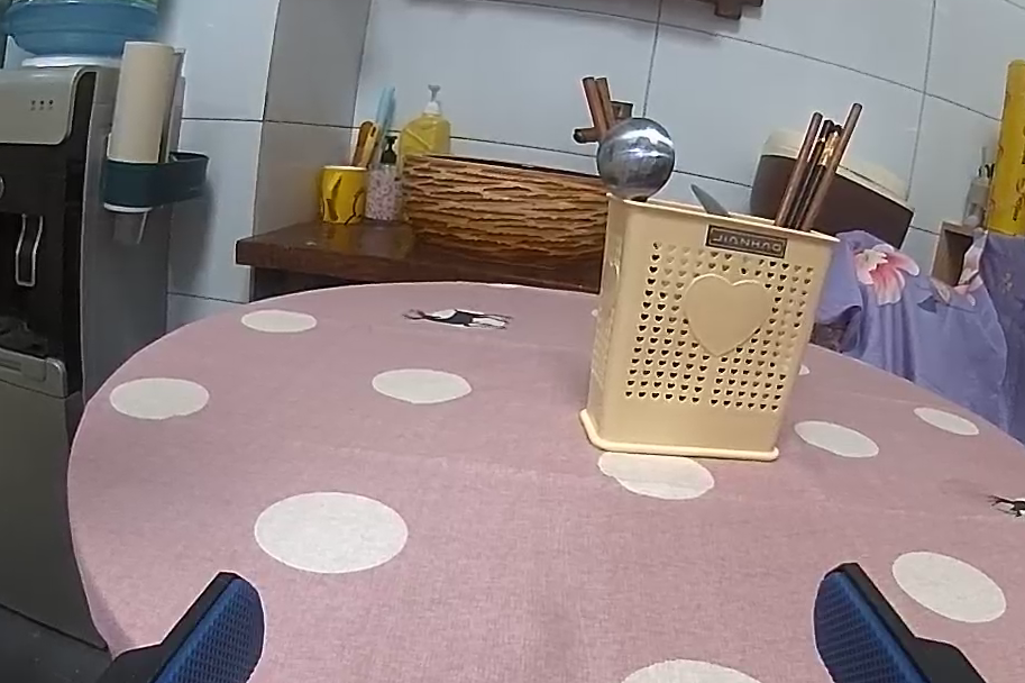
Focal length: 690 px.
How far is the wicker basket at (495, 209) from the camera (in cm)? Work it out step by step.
Actual size ≈ 14.1 cm
Edges: (497, 259), (508, 163)
Size in the image = √((508 - 497)² + (259 - 163)²) = 97 px
Distance from the camera = focal length · actual size / size in the image = 690 · 14.1 / 97 = 100.3 cm
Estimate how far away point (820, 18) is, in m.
1.20
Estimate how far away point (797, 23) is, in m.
1.21
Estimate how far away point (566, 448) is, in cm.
42.7
